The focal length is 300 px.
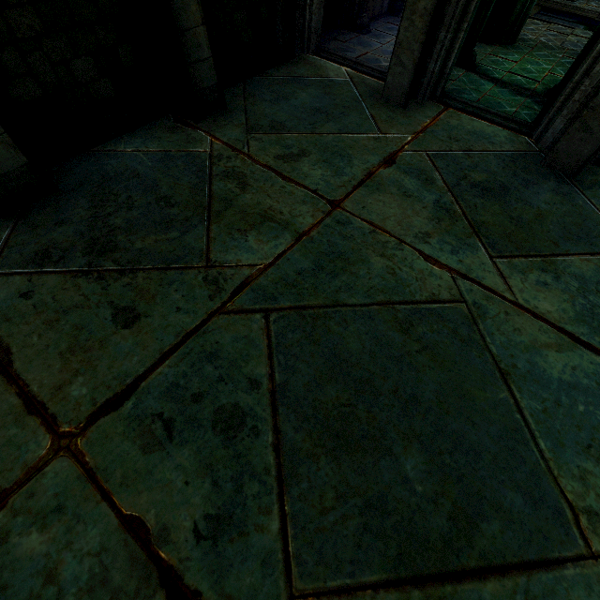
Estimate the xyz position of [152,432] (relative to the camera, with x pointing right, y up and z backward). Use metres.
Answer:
(-1.29, -1.16, -2.62)

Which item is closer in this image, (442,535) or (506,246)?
(442,535)

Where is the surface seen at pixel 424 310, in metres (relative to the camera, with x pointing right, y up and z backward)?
(1.43, -0.12, -3.45)

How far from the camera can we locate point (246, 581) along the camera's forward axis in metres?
2.14

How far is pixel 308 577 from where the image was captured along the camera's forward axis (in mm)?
2168

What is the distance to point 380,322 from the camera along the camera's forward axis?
334cm

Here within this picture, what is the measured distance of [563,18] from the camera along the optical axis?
12.2 metres

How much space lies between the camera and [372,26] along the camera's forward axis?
9.02 m

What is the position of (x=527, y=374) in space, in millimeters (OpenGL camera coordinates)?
(2346, -769, -3096)

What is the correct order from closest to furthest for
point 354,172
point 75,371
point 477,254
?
point 75,371 < point 477,254 < point 354,172

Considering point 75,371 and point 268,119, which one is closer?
point 75,371

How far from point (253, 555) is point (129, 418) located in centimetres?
151

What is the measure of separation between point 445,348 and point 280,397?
1.83 metres

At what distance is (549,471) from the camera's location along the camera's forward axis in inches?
103

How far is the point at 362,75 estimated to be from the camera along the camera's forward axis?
22.1 feet

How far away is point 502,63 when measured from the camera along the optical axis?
314 inches

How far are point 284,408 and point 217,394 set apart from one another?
641 mm

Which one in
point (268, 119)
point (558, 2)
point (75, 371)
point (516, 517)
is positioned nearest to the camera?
point (516, 517)

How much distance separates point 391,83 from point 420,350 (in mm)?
5457

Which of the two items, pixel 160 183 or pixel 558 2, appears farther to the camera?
pixel 558 2

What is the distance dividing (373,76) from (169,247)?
6.19 m

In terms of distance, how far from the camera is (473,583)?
220 cm

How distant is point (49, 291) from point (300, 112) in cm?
503
